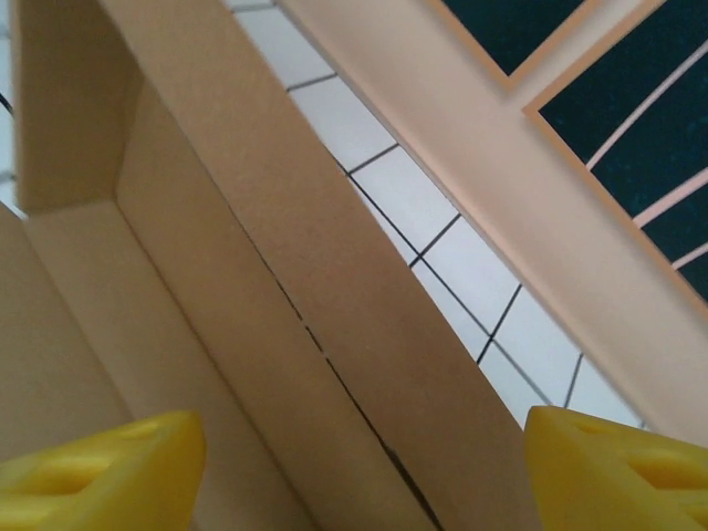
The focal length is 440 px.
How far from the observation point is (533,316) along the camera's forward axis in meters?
0.45

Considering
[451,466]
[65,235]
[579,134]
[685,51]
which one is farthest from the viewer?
[579,134]

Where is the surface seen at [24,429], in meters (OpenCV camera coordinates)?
(-0.150, 0.073, 0.197)

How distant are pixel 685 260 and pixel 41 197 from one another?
0.51 metres

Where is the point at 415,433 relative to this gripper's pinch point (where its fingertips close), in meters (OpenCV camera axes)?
(0.014, 0.008, 0.021)

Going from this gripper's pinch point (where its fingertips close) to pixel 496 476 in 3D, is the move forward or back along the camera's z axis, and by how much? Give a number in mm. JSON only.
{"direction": "forward", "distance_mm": 27}

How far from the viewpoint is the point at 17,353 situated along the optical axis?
0.684 ft

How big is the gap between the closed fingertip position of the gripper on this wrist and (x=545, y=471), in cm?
3.6

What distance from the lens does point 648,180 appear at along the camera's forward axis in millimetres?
394

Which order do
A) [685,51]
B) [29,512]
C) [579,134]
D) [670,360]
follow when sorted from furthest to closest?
[670,360], [579,134], [685,51], [29,512]

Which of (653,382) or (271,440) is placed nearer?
(271,440)

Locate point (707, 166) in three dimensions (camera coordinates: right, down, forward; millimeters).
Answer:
(300, -88, 366)

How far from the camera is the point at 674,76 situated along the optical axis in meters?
0.35

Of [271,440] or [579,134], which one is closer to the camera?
[271,440]

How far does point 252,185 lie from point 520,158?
39.0 centimetres

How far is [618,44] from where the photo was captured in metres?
0.36

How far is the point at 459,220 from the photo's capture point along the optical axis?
1.508 feet

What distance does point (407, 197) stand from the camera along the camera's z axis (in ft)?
1.42

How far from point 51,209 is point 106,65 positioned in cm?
10.4

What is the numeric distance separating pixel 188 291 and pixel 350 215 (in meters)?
0.15

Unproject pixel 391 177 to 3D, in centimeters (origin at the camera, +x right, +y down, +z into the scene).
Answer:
(3.7, -9.1, 43.2)

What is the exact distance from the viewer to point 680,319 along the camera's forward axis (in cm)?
43.5

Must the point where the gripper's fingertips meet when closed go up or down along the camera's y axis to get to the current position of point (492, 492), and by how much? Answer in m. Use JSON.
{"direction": "down", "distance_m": 0.026}

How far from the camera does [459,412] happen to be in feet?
0.40

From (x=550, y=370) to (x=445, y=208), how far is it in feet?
0.63

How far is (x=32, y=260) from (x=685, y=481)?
27.9 centimetres

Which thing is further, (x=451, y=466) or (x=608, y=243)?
(x=608, y=243)
